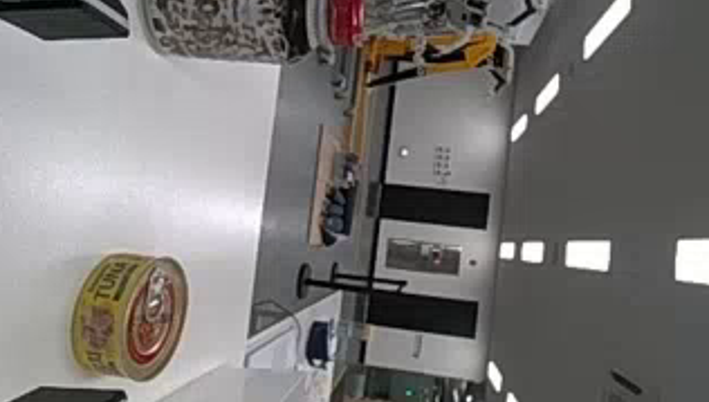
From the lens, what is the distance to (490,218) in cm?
1017.1

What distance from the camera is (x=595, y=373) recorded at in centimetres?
426.5

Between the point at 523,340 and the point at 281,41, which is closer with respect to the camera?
the point at 281,41

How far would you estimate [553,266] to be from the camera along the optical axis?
6.04 metres

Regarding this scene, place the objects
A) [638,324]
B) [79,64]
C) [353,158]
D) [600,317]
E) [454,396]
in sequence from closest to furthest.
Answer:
[79,64]
[638,324]
[600,317]
[353,158]
[454,396]

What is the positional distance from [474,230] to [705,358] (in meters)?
7.52

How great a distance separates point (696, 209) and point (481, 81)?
796.3cm

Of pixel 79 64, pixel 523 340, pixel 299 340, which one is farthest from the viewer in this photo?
pixel 523 340

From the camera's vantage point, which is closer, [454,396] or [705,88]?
[705,88]

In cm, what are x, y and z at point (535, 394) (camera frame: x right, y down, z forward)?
(232.3, 248.6, 611.5)

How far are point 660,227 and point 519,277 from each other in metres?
4.55

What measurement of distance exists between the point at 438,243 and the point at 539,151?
3423 millimetres

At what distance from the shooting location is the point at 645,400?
10.875 ft

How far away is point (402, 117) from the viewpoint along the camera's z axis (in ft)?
35.13

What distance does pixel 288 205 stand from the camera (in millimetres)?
3778

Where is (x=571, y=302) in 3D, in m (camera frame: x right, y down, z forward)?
(2.367, 1.106, 5.225)

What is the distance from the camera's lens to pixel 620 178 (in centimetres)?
432.9

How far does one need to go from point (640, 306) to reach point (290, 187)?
2.80 metres

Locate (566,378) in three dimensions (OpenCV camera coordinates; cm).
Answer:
(223.1, 186.8, 499.9)

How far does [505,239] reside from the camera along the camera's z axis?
952.3 centimetres

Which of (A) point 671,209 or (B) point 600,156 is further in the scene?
(B) point 600,156

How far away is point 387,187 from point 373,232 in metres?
1.04

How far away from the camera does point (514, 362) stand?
293.45 inches
